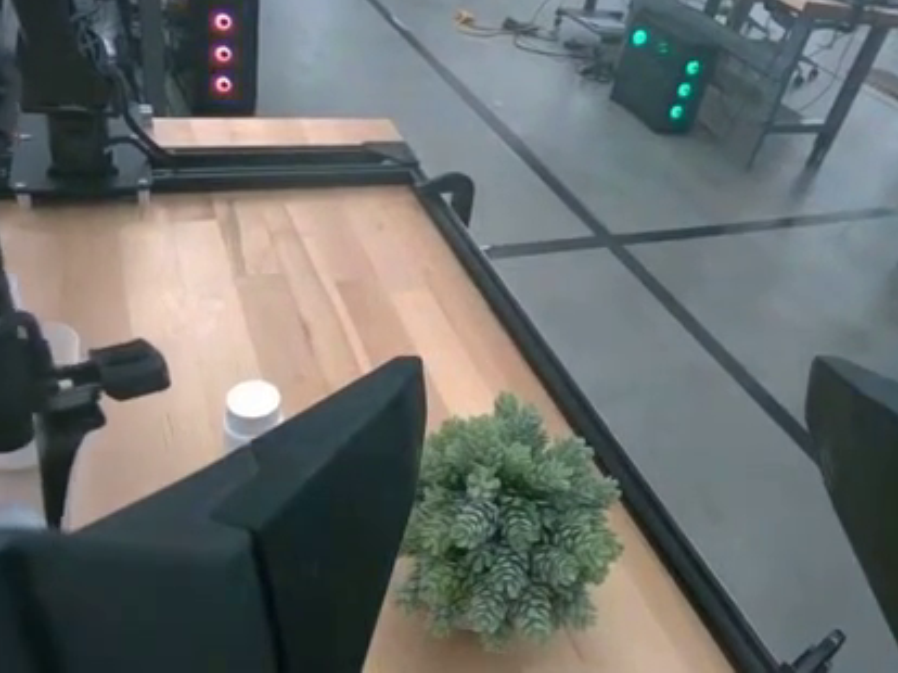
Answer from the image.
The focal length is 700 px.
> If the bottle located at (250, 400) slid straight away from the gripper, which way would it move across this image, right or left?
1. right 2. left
2.
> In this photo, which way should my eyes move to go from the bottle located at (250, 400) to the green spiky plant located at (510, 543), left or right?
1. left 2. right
2.
